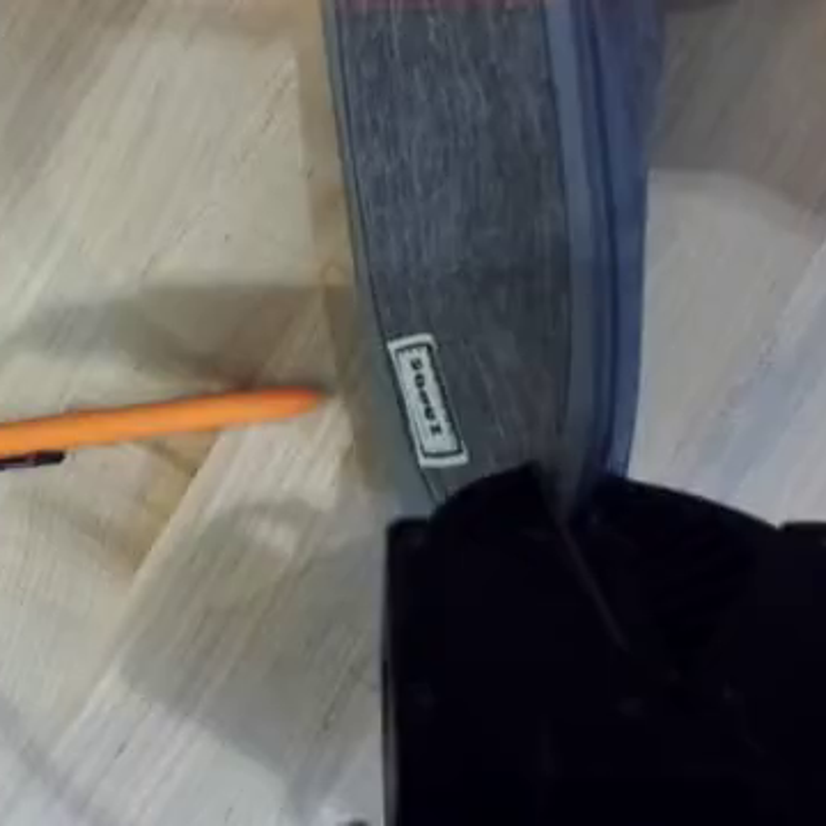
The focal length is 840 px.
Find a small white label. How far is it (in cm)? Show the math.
Location: (414, 352)
Opposite edges: (408, 336), (445, 466)
Size in the image = sqrt((445 - 408)^2 + (466 - 336)^2) = 135 px
True size ≈ 3.6 cm
Depth = focal length * true size / size in the image = 840 * 3.6 / 135 = 22.4 cm
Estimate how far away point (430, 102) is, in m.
0.209
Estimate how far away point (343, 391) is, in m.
0.270
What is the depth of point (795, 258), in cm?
28.2
